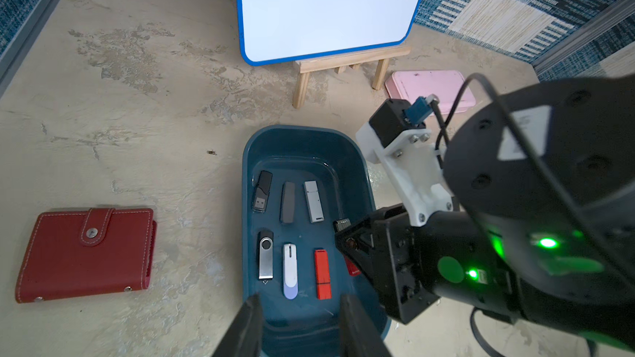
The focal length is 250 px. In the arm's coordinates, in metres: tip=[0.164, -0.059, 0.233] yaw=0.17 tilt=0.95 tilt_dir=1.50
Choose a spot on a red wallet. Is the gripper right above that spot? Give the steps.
Red wallet: at (89, 254)
Spot straight below the gripper: (245, 298)
Gap right in the image ≈ -0.158 m
Gap up in the image ≈ 0.039 m
Image right, in the arm's axes = (cos(yaw), sin(yaw)) = (cos(0.17), sin(0.17)) = (0.986, 0.169)
Image up, in the arm's axes = (-sin(yaw), cos(yaw)) = (-0.169, 0.986)
Move = gap right × image right + gap up × image up = -0.158 × (0.986, 0.169) + 0.039 × (-0.169, 0.986) = (-0.162, 0.012) m
Target = tip + move = (0.164, -0.059) + (-0.162, 0.012) = (0.002, -0.047) m
Distance to move = √((-0.162)² + 0.012²) = 0.162 m
Lined up (within 0.02 m)? 0.162 ≥ 0.02, so no
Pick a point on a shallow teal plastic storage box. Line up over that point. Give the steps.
Shallow teal plastic storage box: at (301, 153)
Spot straight below the gripper: (245, 298)
Gap right in the image ≈ 0.061 m
Gap up in the image ≈ 0.180 m
Image right, in the arm's axes = (cos(yaw), sin(yaw)) = (cos(0.17), sin(0.17)) = (0.986, 0.169)
Image up, in the arm's axes = (-sin(yaw), cos(yaw)) = (-0.169, 0.986)
Move = gap right × image right + gap up × image up = 0.061 × (0.986, 0.169) + 0.180 × (-0.169, 0.986) = (0.030, 0.188) m
Target = tip + move = (0.164, -0.059) + (0.030, 0.188) = (0.194, 0.129) m
Distance to move = √(0.030² + 0.188²) = 0.190 m
Lined up before the move (within 0.02 m)? 0.190 ≥ 0.02, so no
